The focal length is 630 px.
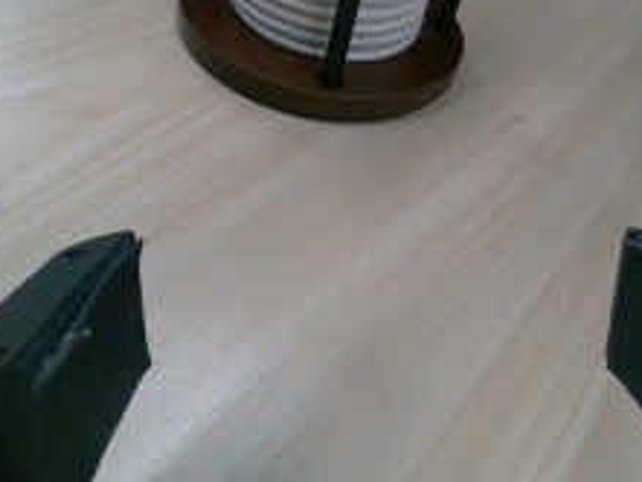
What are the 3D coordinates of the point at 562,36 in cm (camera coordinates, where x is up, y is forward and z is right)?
(9.4, 28.7, 11.1)

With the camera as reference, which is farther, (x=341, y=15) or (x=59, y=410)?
(x=341, y=15)

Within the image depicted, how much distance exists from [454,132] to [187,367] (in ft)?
0.421

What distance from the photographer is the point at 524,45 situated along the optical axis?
0.274 meters

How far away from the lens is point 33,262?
0.493ft

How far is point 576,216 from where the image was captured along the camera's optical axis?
0.205 metres

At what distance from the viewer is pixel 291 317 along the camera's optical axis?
0.156 metres

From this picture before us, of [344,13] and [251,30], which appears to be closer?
[344,13]

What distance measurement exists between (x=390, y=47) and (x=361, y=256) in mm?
84

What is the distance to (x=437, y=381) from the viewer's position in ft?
0.502

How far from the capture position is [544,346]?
0.167 m

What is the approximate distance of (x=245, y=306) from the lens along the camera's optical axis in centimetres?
15.6

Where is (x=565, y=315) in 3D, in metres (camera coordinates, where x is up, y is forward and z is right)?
(-0.021, 0.176, 0.068)

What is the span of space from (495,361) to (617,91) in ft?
0.531

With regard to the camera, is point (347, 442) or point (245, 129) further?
point (245, 129)

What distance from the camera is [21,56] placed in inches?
7.79

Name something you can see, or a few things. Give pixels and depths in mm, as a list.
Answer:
- holder [297,79]: 202 mm

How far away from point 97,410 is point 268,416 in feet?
0.207
